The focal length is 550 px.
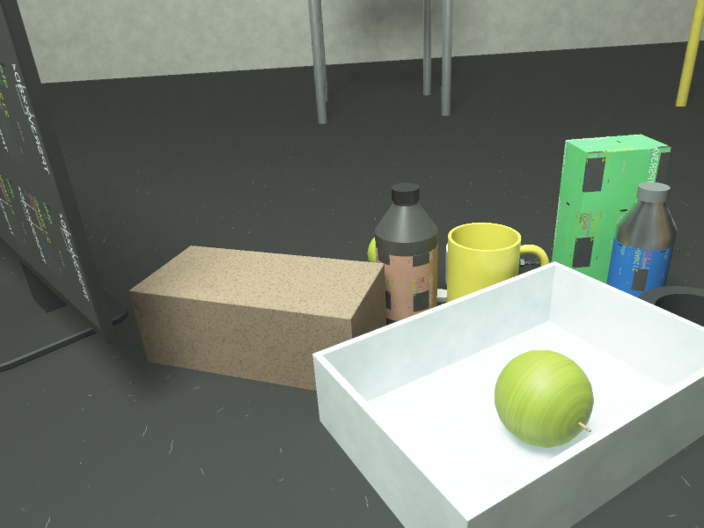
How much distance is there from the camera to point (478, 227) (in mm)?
640

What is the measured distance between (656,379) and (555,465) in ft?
0.788

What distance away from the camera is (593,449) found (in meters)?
0.369

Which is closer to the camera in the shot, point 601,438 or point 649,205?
point 601,438

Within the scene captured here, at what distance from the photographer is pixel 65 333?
65.3cm

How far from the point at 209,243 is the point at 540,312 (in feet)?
1.752

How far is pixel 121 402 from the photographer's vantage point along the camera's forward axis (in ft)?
1.801

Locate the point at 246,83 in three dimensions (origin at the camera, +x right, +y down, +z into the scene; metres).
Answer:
(-0.498, -0.856, 2.599)

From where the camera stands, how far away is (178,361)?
592mm

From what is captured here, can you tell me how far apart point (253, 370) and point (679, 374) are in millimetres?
406

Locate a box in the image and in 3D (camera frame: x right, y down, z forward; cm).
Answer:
(256, 311), at (-9.1, 4.6, 52.6)

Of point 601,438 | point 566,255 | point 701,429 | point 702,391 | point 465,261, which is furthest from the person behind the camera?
point 566,255

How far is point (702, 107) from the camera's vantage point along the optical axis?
5.170 feet

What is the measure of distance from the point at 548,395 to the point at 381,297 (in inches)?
8.61

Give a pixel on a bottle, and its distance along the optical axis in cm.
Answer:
[643, 242], 58.4 cm

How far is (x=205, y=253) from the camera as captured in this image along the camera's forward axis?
0.639 m

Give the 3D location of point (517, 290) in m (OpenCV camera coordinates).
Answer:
(0.174, 0.028, 0.580)

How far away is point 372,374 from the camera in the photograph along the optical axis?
0.514 metres

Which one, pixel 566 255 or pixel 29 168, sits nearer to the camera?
pixel 29 168
